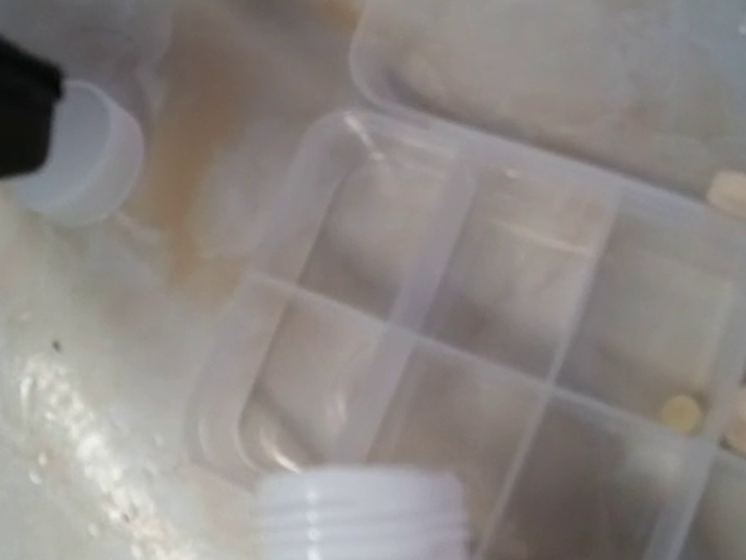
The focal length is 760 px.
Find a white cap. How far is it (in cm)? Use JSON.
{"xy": [90, 171], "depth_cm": 14.5}
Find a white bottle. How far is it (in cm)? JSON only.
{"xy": [364, 544], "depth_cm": 7.5}
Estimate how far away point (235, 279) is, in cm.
14.4
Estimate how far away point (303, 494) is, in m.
0.08
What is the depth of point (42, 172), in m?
0.15
